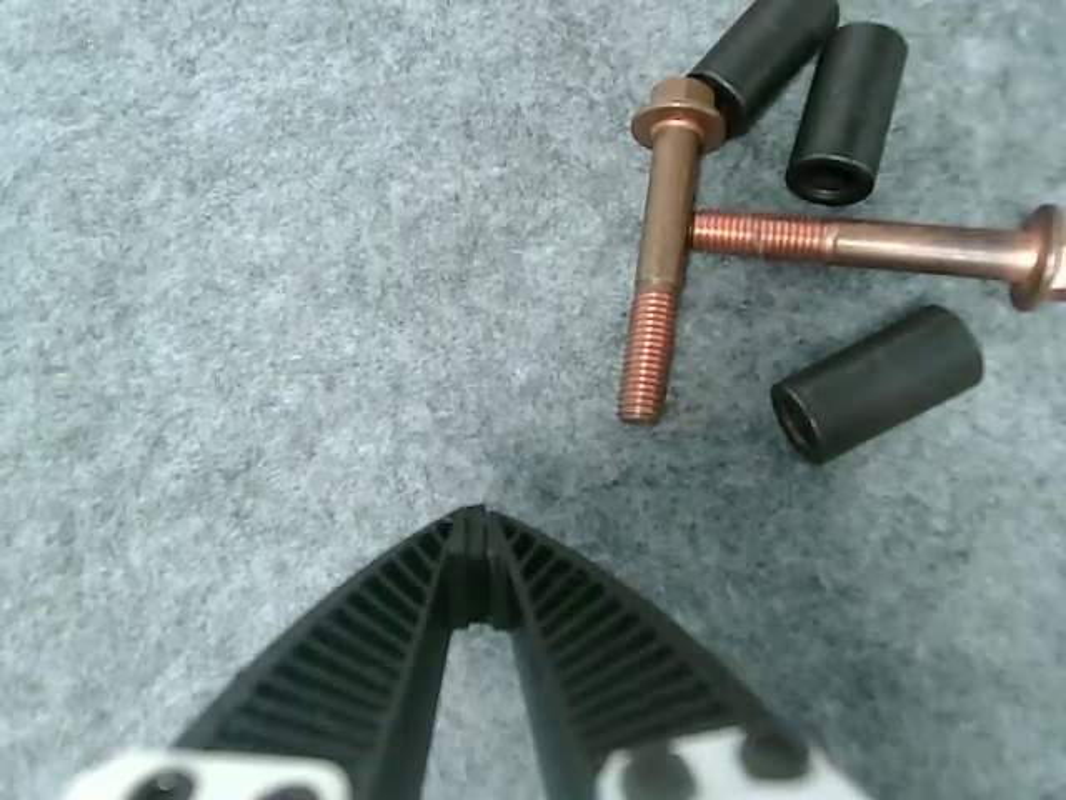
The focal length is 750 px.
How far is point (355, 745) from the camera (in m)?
0.082
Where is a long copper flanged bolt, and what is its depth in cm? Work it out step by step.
Pixel: (683, 124)
Edges: (666, 394), (681, 78)
Size in pixels = √((681 - 666)² + (394 - 78)²) = 316 px
Physical size ≈ 6.8 cm
Distance from the camera = focal length · physical size / size in pixels = 750 · 6.8 / 316 = 16.1 cm
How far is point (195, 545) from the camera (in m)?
0.169
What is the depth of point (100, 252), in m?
0.195
